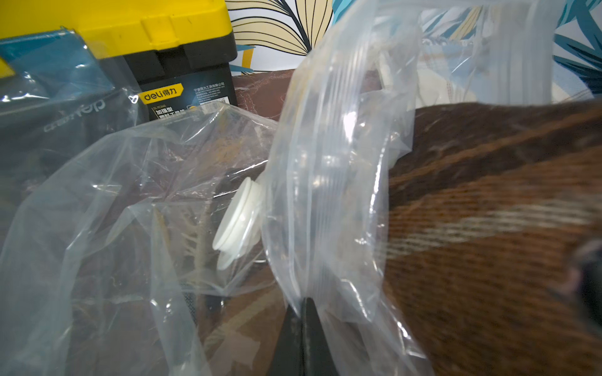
> Find the depth of the brown striped blanket at (489, 228). Measure in centimeters.
Approximately 6.5 centimeters.
> Need depth of the spot at (514, 145) from the camera. Measure in centimeters.
Approximately 6.2 centimeters.
> How far off is the spot at (108, 63) from the spot at (192, 102)? Measure in centimeters.
Approximately 9.5 centimeters.
> Which has the lower depth value, the yellow toolbox at (130, 33) or the spot at (549, 164)?
The spot at (549, 164).
> Let me know the depth of the spot at (171, 71). Measure in centimeters.
Approximately 26.0 centimeters.
